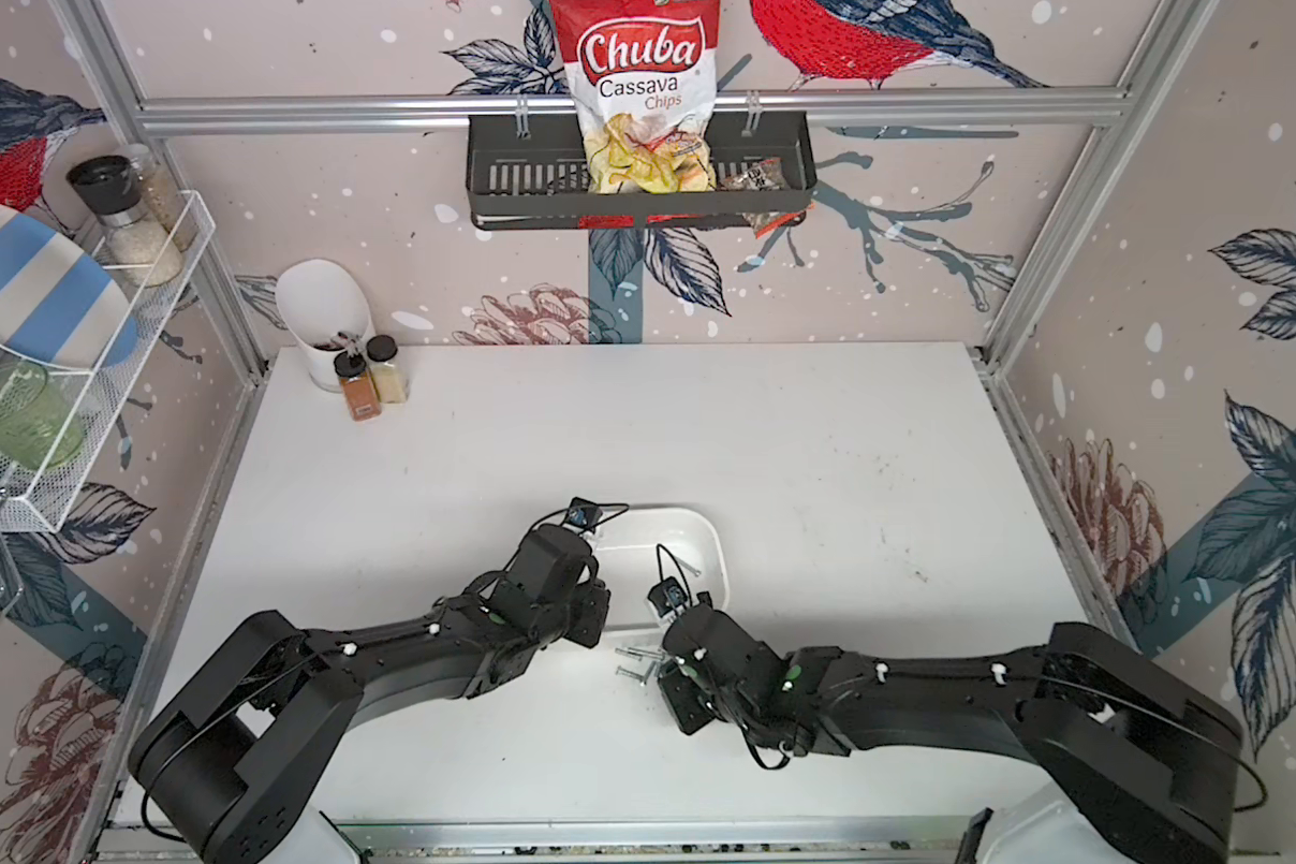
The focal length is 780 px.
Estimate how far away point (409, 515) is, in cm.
111.2
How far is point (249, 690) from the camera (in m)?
0.469
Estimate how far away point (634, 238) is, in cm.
114.8
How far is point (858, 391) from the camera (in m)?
1.207
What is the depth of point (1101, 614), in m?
1.004
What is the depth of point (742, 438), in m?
1.146
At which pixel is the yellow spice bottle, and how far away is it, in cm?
(385, 366), 112.1 cm
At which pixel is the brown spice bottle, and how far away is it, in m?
(363, 399), 1.129 m
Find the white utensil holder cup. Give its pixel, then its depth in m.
(322, 304), 1.129 m
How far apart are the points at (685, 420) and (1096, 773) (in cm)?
76.1
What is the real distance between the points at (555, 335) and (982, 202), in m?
0.655
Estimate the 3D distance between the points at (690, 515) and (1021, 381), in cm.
65.9
